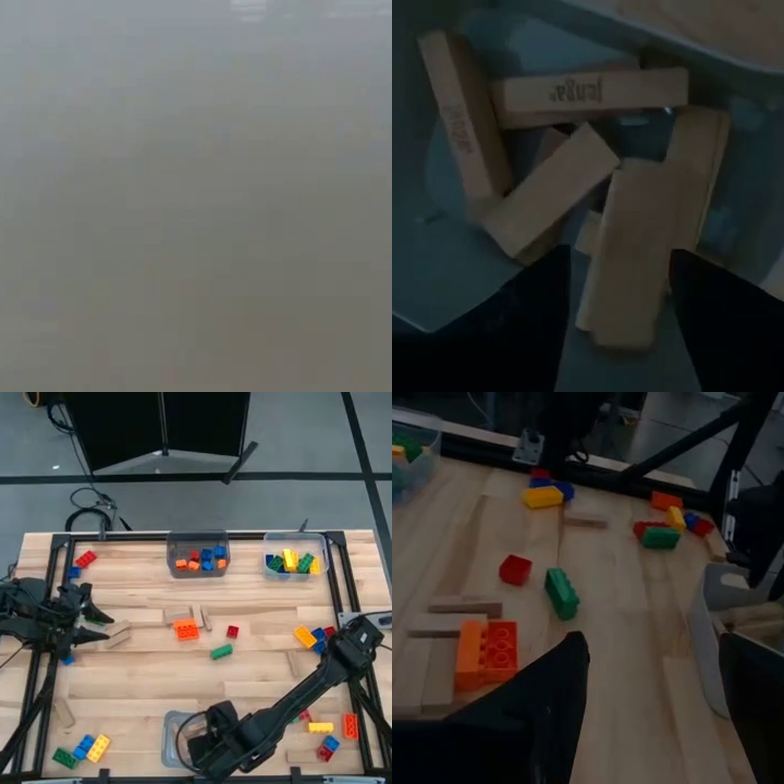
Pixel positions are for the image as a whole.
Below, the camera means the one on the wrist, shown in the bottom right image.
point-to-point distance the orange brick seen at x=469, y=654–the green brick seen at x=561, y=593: 13.2 cm
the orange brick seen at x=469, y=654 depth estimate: 33.1 cm
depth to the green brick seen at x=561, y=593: 42.8 cm
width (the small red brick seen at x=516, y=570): 3.9 cm
